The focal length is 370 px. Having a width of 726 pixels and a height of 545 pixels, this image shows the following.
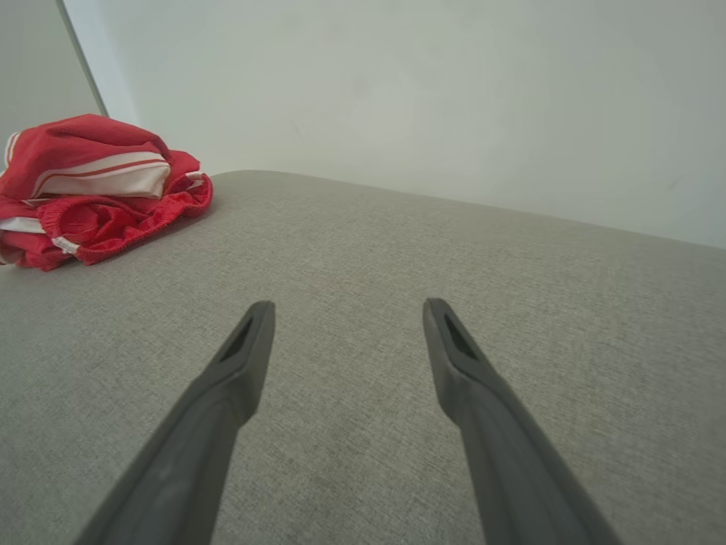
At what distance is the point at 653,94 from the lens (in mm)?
376

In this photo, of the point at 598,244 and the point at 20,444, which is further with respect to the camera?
the point at 598,244

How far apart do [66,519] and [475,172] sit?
528 mm

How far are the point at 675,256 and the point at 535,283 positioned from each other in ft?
0.396

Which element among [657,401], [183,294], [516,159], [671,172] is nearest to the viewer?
[657,401]

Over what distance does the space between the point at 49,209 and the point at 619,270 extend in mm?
449

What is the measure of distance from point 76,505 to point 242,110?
0.694 meters

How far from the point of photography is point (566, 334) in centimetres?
20.3

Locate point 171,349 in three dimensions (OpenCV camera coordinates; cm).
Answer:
(-11.9, 4.8, 22.9)

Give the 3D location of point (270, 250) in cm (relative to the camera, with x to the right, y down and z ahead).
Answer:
(-7.6, -1.7, 30.4)

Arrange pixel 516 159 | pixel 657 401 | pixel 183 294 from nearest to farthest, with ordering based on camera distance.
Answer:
pixel 657 401
pixel 183 294
pixel 516 159

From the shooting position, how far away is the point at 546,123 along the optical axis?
0.443m

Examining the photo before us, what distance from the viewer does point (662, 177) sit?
0.407 metres

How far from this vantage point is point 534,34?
1.329 feet

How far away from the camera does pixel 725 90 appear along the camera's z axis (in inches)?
13.45

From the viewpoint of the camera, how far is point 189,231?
1.168ft

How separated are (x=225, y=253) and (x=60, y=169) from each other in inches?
6.44

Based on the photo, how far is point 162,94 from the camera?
0.819 metres

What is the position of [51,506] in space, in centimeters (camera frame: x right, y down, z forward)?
(-15.0, 11.2, 17.1)

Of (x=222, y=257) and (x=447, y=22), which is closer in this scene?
(x=222, y=257)

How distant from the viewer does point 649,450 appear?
0.149 meters

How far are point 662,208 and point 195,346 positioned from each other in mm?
501

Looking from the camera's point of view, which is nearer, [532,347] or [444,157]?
[532,347]
